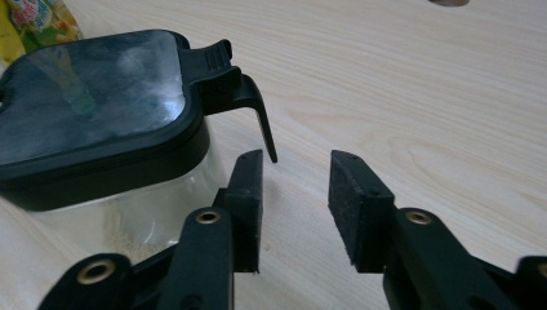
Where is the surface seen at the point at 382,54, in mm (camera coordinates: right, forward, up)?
(104, 265, 95)

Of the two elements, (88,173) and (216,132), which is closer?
(88,173)

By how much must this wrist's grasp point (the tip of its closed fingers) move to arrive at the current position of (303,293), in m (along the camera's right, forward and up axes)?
(0.006, 0.026, -0.062)

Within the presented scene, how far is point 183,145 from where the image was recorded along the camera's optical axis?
0.096 meters

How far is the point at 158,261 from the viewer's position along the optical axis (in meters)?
0.066

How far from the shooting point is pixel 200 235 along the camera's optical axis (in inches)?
2.48

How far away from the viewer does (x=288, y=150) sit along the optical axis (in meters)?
0.196

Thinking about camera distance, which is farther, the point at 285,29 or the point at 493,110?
the point at 285,29

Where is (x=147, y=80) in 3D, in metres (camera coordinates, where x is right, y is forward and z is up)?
(-0.049, 0.108, 0.029)

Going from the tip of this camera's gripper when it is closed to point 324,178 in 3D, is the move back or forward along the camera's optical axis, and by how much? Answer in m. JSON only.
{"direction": "forward", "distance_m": 0.068}

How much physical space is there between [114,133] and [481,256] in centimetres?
18.1

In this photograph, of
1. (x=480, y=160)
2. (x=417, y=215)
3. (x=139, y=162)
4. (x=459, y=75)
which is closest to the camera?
(x=417, y=215)

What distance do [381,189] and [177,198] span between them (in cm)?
8.2

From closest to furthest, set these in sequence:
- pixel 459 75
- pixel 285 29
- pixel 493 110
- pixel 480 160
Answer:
pixel 480 160 → pixel 493 110 → pixel 459 75 → pixel 285 29

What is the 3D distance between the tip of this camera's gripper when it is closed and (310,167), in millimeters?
76

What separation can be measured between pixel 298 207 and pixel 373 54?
17.8 cm

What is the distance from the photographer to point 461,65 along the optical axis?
0.824 ft

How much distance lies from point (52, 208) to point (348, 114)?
0.615 ft

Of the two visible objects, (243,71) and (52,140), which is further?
(243,71)

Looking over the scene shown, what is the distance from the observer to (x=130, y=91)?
0.344 ft

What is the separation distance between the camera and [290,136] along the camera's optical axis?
204 millimetres

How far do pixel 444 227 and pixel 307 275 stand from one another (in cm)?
9.3

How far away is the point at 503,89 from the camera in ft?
0.751

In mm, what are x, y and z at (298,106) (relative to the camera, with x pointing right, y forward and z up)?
(20, 223, 38)

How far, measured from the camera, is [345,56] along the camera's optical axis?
0.265 metres

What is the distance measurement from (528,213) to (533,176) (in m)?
0.031

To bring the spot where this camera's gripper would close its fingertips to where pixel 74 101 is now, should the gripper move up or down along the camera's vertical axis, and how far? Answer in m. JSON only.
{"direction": "up", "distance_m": 0.026}
